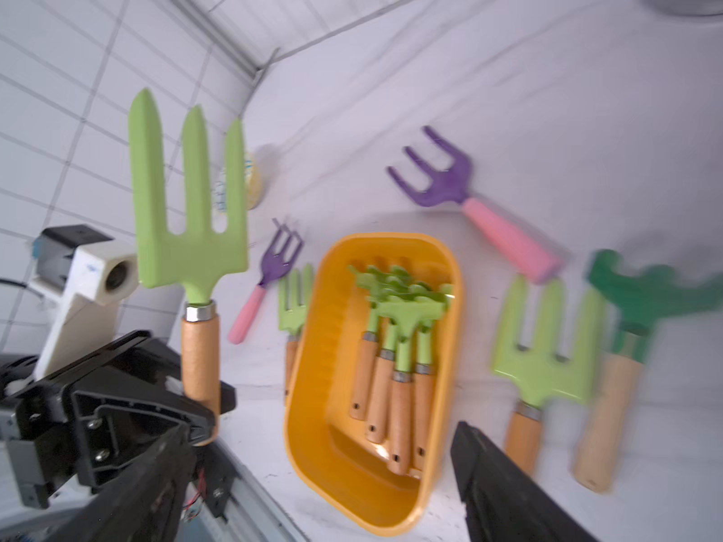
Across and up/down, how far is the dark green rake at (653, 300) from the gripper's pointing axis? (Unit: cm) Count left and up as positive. -23.7, -2.8
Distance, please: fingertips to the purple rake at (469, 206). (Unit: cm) 28.9
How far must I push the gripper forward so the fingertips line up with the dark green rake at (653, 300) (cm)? 12.7
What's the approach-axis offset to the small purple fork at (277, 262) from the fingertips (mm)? 405
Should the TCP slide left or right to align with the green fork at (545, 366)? right
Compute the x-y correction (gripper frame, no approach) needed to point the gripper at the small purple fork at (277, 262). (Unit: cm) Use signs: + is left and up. 8.4, -13.0
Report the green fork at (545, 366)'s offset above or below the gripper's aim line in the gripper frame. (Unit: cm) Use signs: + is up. -8.6
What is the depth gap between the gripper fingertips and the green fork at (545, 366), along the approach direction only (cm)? 12.7
